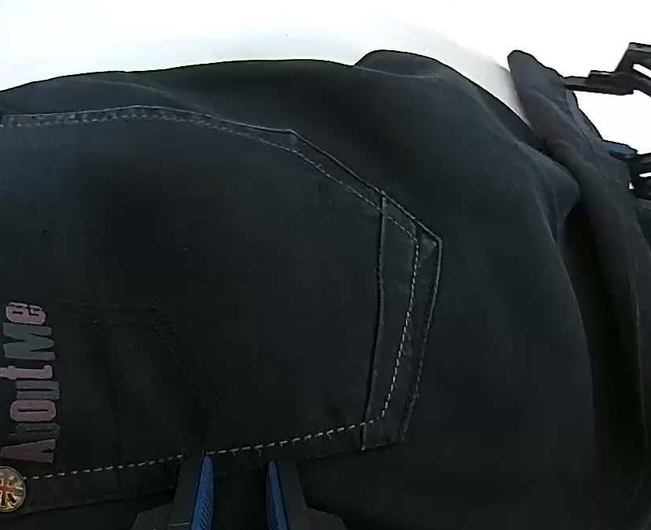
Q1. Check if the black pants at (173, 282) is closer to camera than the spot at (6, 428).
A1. No.

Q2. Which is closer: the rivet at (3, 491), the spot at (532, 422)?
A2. rivet at (3, 491)

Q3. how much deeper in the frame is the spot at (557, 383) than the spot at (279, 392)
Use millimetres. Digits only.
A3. 34

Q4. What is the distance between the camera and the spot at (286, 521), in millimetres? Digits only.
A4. 83

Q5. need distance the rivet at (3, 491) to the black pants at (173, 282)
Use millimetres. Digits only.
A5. 66

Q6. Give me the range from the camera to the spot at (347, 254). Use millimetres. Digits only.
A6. 144

